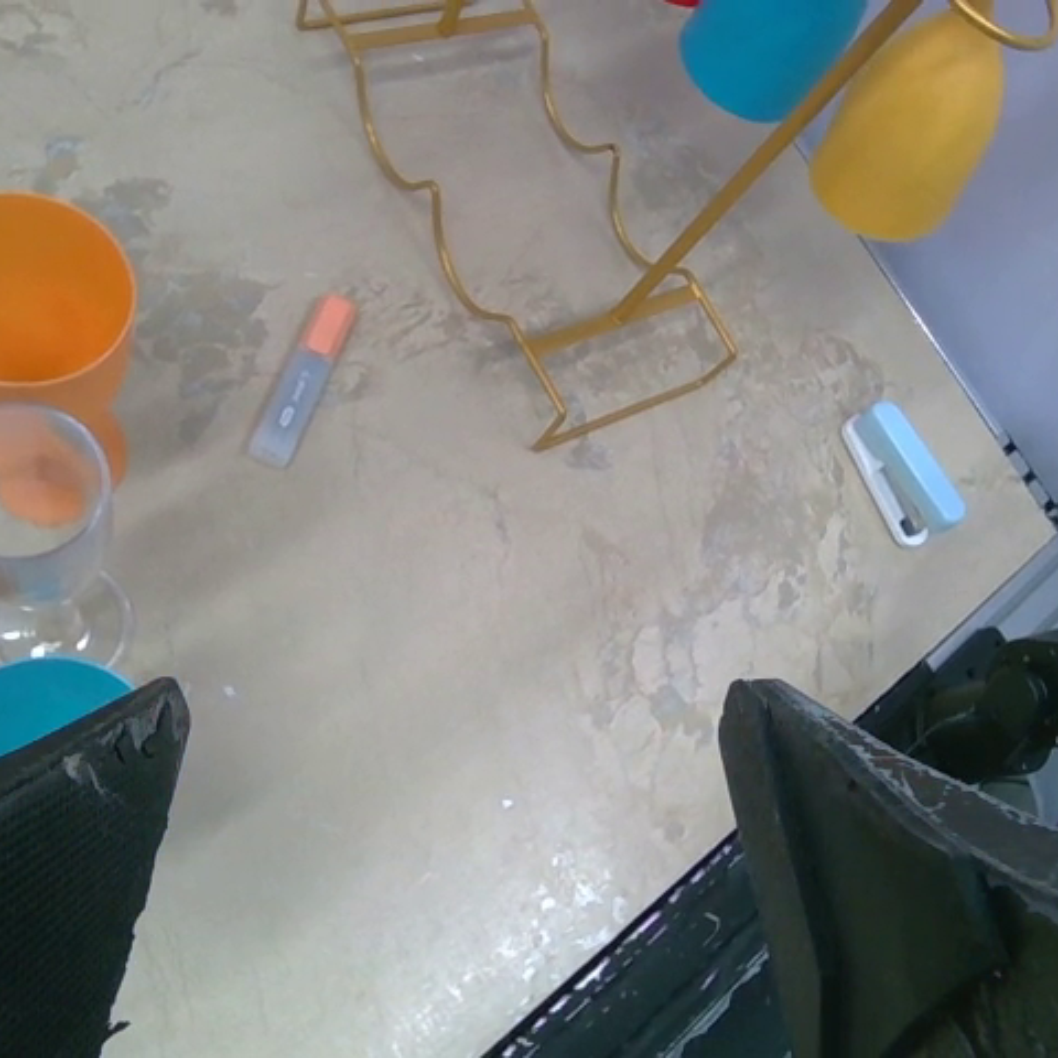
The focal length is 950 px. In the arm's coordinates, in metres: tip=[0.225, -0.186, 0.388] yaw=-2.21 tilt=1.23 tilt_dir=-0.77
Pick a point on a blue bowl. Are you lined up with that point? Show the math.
Blue bowl: at (31, 695)
Spot straight below the gripper: (236, 843)
Offset right in the picture: about -0.087 m
Offset up in the picture: about 0.037 m
Picture right, in the arm's axes = (cos(yaw), sin(yaw)) = (cos(-2.21), sin(-2.21)) = (-0.597, -0.803)
Picture up, in the arm's axes = (-sin(yaw), cos(yaw)) = (0.803, -0.597)
Move = offset right * picture right + offset up * picture up = -0.087 * (-0.597, -0.803) + 0.037 * (0.803, -0.597) = (0.082, 0.048) m
New position = tip + move = (0.225, -0.186) + (0.082, 0.048) = (0.307, -0.138) m
Length of the move = sqrt(0.082^2 + 0.048^2) = 0.095 m
Lined up (within 0.02 m)? 0.095 >= 0.02, so no
